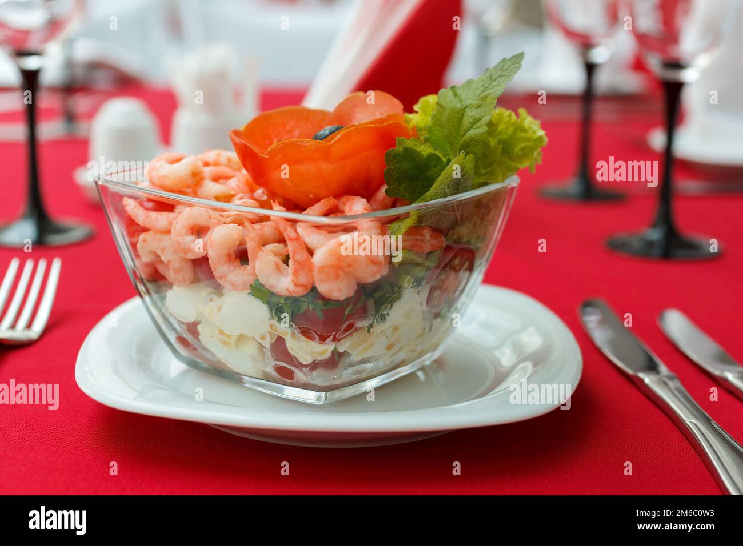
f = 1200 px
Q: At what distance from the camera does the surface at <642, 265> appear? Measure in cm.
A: 62.1 cm
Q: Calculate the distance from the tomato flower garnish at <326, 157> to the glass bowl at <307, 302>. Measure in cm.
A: 5.4 cm
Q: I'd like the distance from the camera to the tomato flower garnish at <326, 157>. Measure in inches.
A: 16.5 in
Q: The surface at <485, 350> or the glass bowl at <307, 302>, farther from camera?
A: The surface at <485, 350>
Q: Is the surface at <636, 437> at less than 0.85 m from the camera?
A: Yes
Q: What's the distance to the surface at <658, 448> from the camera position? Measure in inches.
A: 16.0 in
